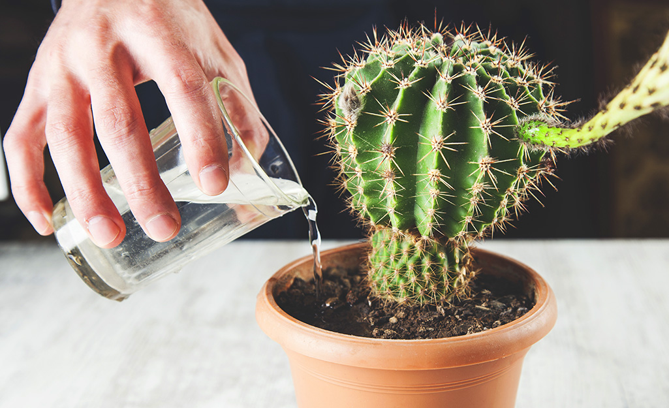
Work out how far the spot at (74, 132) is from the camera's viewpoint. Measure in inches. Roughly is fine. Roughly 13 in from the viewpoint.
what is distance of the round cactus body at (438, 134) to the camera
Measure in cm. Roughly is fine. Looks like 31 cm.
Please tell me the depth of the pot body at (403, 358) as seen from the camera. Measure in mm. Its depth is about 308 mm.
